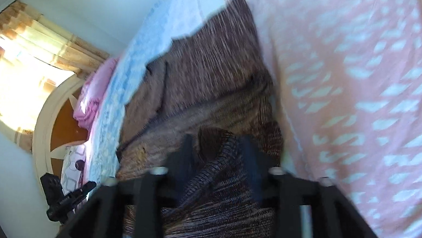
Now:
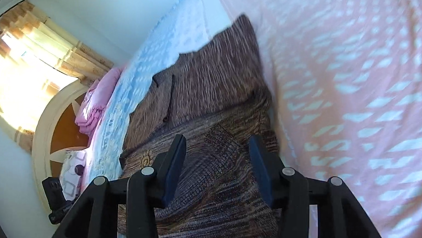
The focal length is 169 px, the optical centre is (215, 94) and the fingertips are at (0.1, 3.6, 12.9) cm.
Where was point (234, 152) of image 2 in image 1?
[234, 148]
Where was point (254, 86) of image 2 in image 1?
[253, 70]
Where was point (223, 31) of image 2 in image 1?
[217, 13]
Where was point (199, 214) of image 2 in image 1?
[196, 214]
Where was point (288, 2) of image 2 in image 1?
out of view
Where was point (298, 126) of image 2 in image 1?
[305, 116]
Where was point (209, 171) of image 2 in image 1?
[205, 168]
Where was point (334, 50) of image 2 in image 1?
[342, 29]
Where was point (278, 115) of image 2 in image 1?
[281, 102]
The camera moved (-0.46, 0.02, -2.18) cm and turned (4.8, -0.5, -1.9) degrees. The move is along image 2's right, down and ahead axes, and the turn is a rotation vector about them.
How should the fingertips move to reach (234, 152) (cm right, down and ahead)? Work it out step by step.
Match in image 1: (234, 148)
Lens distortion: too large to triangulate
Depth by eye ≈ 16.6 cm
Right of the camera ≈ 1.9 cm
Down from the camera ≈ 5.9 cm
From the fingertips = (right, down, depth) − fingertips = (1.9, 5.9, 16.6) − (0.1, 3.6, 12.9) = (1.8, 2.3, 3.7) cm
Between the fingers? no
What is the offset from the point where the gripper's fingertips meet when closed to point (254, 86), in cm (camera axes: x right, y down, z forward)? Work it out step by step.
Match in image 1: (253, 70)
Lens distortion: small
Without the rotation = (253, 70) rotated by (-4.8, 0.5, 1.9) degrees = (255, 86)
Parallax in x = 255 − 254 = 1 px, too small to triangulate
Depth by eye ≈ 19.3 cm
Right of the camera ≈ 4.6 cm
Down from the camera ≈ -1.0 cm
From the fingertips = (right, down, depth) − fingertips = (4.6, -1.0, 19.3) − (0.1, 3.6, 12.9) = (4.5, -4.6, 6.4) cm
Between the fingers? no
